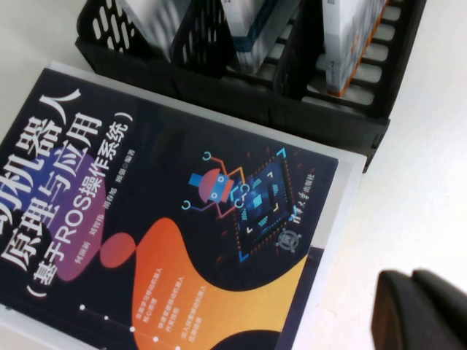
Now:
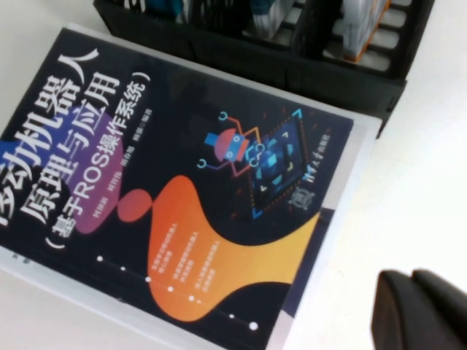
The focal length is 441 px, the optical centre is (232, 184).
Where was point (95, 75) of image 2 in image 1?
[77, 116]
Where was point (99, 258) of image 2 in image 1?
[81, 307]
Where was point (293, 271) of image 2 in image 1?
[282, 318]
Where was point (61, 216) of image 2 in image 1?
[42, 262]
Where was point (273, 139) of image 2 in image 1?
[258, 179]
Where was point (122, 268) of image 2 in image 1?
[106, 317]
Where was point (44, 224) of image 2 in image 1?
[25, 271]
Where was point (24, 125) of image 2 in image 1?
[5, 167]
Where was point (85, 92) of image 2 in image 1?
[67, 133]
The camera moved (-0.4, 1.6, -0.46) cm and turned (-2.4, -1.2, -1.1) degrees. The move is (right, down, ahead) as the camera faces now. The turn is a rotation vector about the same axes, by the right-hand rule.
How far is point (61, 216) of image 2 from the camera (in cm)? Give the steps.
Same point in image 1: (42, 262)
Lens distortion: small
Corrected for the turn = (42, 262) rotated by (2.4, 1.2, 1.1) degrees = (53, 239)
Disparity in y = 239 - 216 = 23 px
Pixels from centre = 239 - 184 = 55 px
Depth = (focal length · move down - pixels from centre · move ahead) / disparity = (441 · 1.6 - 55 · (-0.46)) / 23 = (705.6 - (-25.3)) / 23 = 730.9 / 23 = 31.8 cm
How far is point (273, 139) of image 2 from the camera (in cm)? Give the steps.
Same point in image 1: (258, 179)
Lens distortion: small
Corrected for the turn = (258, 179) rotated by (2.4, 1.2, 1.1) degrees = (268, 161)
Disparity in y = 161 - 139 = 22 px
Pixels from centre = 161 - 184 = -23 px
Depth = (focal length · move down - pixels from centre · move ahead) / disparity = (441 · 1.6 - (-23) · (-0.46)) / 22 = (705.6 - 10.58) / 22 = 695.02 / 22 = 31.6 cm
